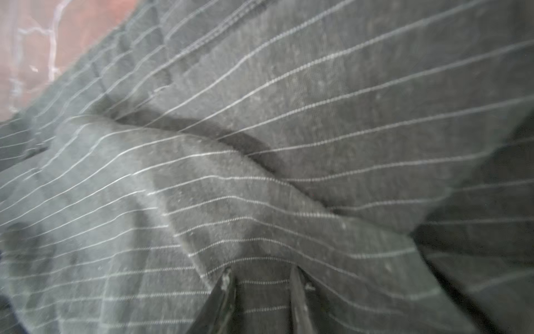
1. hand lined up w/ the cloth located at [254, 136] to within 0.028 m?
No.
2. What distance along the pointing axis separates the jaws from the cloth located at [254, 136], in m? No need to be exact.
Approx. 0.03 m.
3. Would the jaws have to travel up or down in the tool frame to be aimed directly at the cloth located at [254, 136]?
Up.
